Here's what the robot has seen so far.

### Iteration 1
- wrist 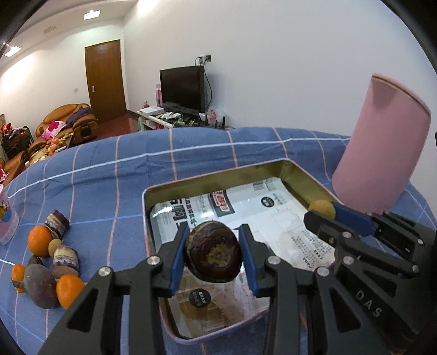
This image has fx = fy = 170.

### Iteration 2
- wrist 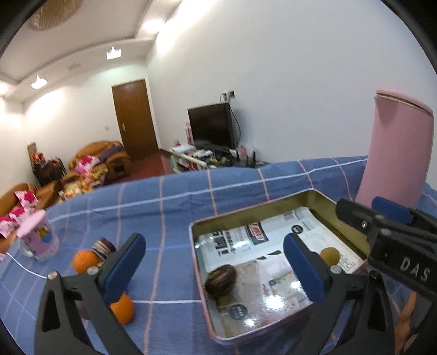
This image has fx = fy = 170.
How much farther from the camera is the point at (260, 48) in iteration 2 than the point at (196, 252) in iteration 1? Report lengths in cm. 85.2 centimeters
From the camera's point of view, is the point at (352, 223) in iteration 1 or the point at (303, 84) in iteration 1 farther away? The point at (303, 84) in iteration 1
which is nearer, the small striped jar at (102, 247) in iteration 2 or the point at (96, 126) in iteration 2 The small striped jar at (102, 247) in iteration 2
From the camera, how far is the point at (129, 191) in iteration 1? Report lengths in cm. Approximately 21.7 centimeters
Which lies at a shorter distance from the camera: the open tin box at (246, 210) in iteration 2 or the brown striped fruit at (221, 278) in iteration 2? The brown striped fruit
